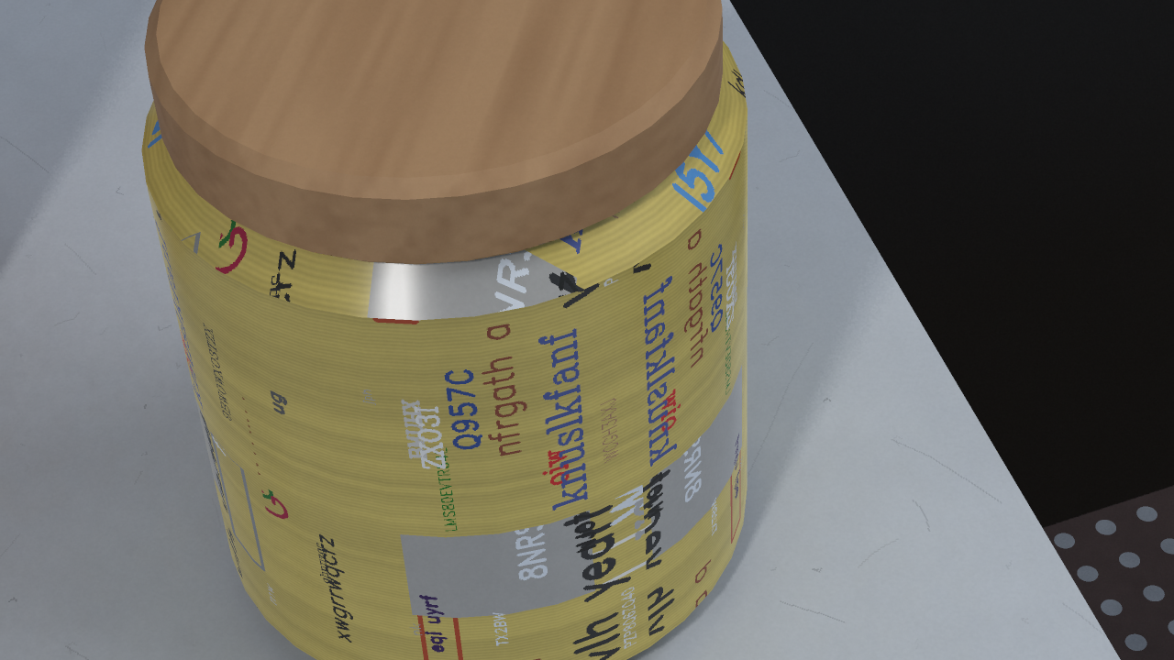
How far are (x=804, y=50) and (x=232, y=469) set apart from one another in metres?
0.746

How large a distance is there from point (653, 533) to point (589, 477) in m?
0.022

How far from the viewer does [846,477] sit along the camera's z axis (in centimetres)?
40.4

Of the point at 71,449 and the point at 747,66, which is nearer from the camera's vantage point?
the point at 71,449

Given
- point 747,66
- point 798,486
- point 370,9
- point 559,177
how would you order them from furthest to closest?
point 747,66 > point 798,486 > point 370,9 > point 559,177

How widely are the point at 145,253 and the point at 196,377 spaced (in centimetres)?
11.2

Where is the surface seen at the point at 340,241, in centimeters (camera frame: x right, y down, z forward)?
(-3.3, -1.2, 30.7)

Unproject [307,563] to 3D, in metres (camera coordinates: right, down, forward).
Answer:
(-0.043, 0.036, 0.354)

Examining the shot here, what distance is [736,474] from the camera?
0.375 meters

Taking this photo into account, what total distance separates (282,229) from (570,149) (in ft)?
0.132

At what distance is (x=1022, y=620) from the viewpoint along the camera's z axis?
380 mm

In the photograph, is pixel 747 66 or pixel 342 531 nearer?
pixel 342 531

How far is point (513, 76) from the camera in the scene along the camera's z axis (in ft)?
1.032

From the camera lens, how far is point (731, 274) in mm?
342

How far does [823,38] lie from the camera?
42.05 inches

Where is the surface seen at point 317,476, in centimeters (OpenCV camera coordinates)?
(-3.9, 2.1, 33.7)

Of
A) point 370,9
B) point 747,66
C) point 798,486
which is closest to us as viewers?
point 370,9

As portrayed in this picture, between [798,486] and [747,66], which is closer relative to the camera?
[798,486]

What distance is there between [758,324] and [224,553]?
0.108m

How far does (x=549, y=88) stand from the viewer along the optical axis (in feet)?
1.024

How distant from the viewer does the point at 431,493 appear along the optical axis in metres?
0.333

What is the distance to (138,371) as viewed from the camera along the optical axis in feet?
1.417

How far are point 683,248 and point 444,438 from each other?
0.043 meters
